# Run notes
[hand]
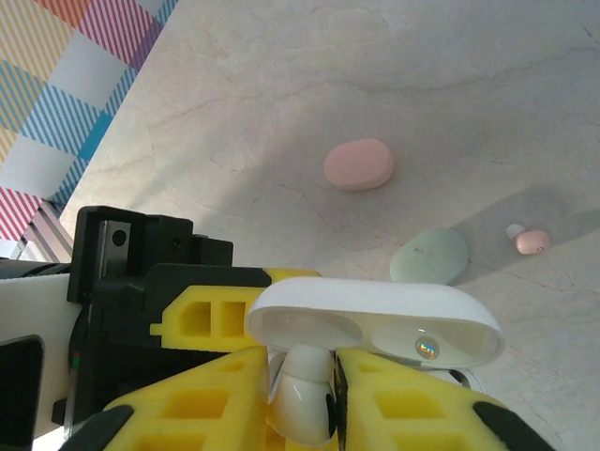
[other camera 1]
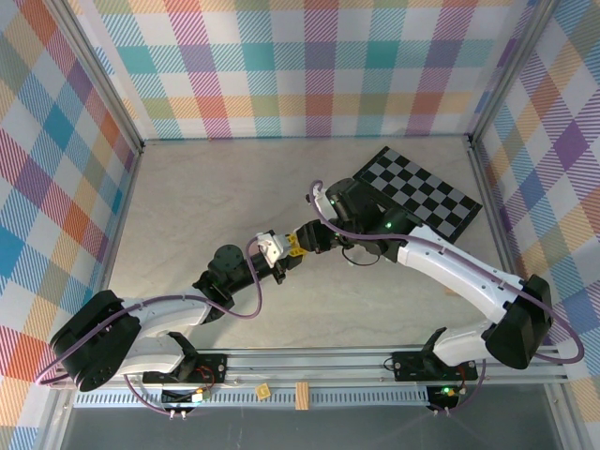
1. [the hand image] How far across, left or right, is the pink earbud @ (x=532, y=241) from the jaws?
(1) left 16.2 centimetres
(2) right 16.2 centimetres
2
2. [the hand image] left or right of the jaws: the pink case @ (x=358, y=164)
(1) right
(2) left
1
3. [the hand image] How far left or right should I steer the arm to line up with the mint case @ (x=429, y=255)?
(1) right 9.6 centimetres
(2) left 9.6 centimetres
1
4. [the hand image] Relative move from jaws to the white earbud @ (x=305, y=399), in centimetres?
right 0.1 centimetres; down 0.3 centimetres; back 0.8 centimetres
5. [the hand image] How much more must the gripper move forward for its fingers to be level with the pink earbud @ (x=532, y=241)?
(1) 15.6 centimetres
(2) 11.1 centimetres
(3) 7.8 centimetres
1
